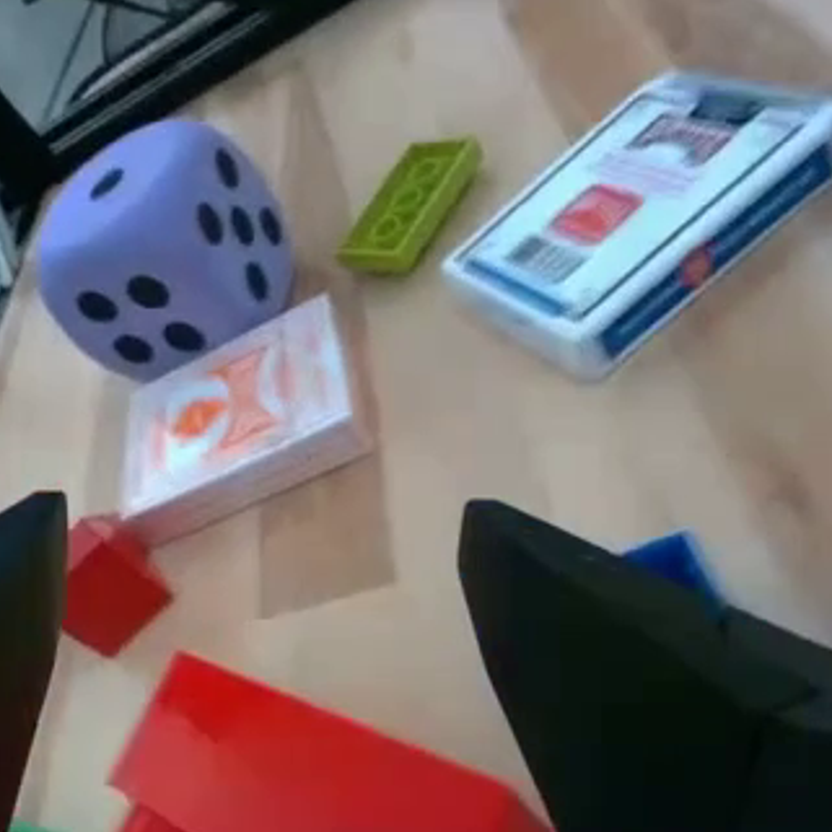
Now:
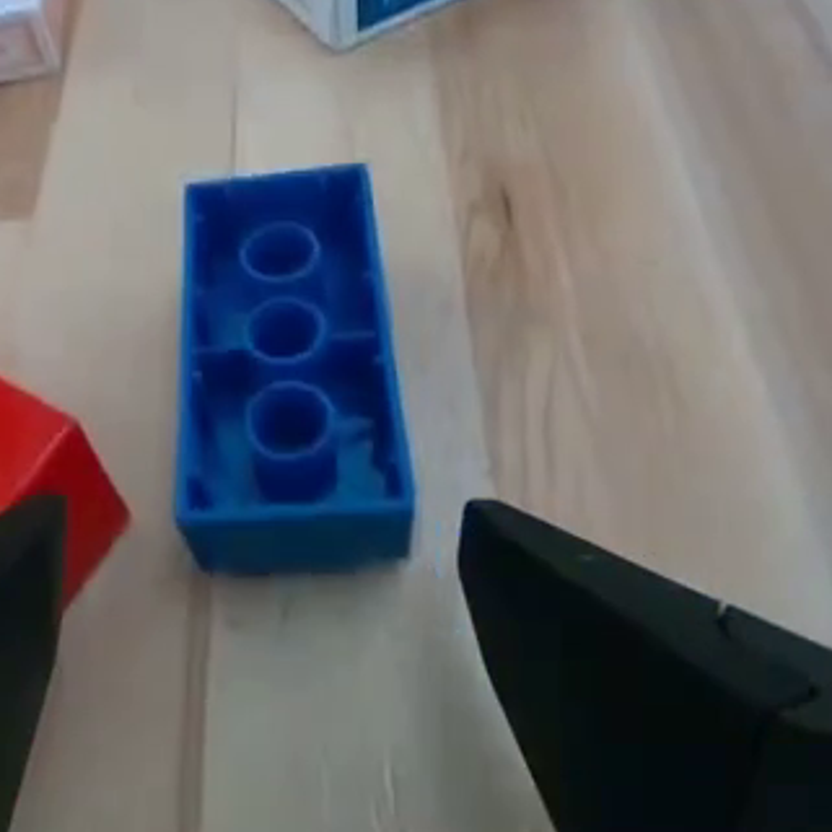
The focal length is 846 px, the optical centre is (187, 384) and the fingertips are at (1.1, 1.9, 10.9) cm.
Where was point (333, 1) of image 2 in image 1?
[579, 352]
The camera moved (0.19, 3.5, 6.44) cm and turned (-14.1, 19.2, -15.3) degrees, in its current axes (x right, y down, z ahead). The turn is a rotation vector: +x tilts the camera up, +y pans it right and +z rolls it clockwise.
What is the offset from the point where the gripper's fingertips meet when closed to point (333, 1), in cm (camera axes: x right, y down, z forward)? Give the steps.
Same point in image 1: (579, 352)
Lens distortion: small
Corrected for the turn = (579, 352) rotated by (14.1, -19.2, 15.3) degrees = (300, 214)
Parallax in y = 214 - 1 = 213 px
Pixels from centre = 214 - 384 = -170 px
Depth = (focal length * move down - pixels from centre * move ahead) / parallax = (846 * 3.5 - (-170) * 6.44) / 213 = (2961 - (-1094.8)) / 213 = 4055.8 / 213 = 19.0 cm
Right of the camera = (x - centre x) * depth / focal length = (333 - 187) * 19.0 / 846 = 3.3 cm
Down from the camera = (y - centre y) * depth / focal length = (1 - 384) * 19.0 / 846 = -8.6 cm
From the fingertips = (right, down, depth) - fingertips = (3.3, -8.6, 19.0) - (1.1, 1.9, 10.9) = (2.2, -10.5, 8.1) cm
Is that point where the fingertips would close? no
